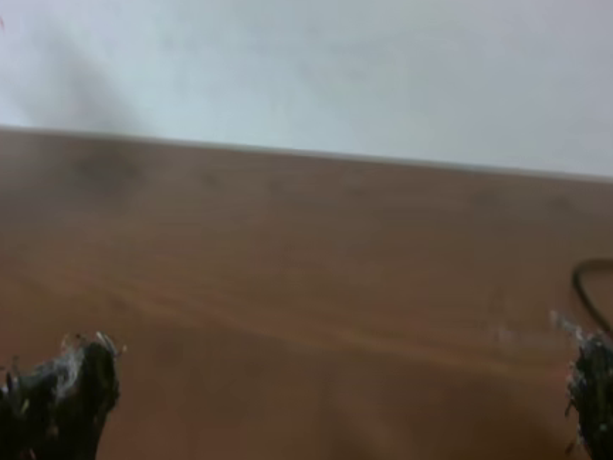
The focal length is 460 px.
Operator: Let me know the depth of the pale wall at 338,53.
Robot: From where the picture was taken, the pale wall at 338,53 is about 57 cm away.
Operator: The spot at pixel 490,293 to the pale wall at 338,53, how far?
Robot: Between the spot at pixel 490,293 and the pale wall at 338,53, the distance is 36 cm.
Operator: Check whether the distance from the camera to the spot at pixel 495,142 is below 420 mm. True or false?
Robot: false
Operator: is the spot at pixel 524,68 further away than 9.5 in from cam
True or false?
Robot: true
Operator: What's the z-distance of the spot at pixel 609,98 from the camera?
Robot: From the lens, the spot at pixel 609,98 is about 50 cm away.
